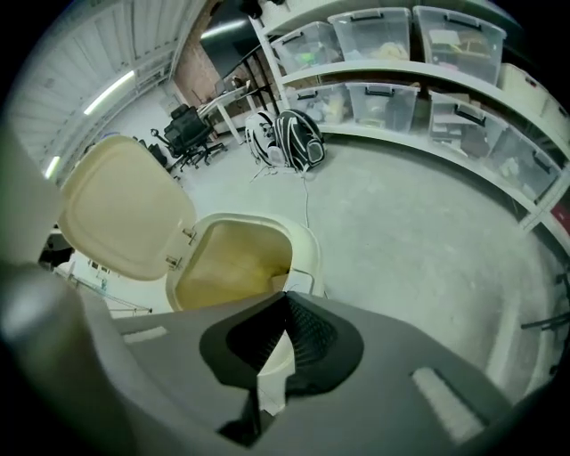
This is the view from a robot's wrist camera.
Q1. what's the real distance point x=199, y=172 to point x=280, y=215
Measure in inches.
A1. About 76.3 in.

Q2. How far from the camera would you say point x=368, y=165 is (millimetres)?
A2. About 757 mm.

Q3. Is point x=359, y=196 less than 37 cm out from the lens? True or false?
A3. False.

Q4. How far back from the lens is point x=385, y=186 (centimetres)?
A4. About 63.3 cm.

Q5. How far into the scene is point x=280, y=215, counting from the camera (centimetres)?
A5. About 76.1 cm.

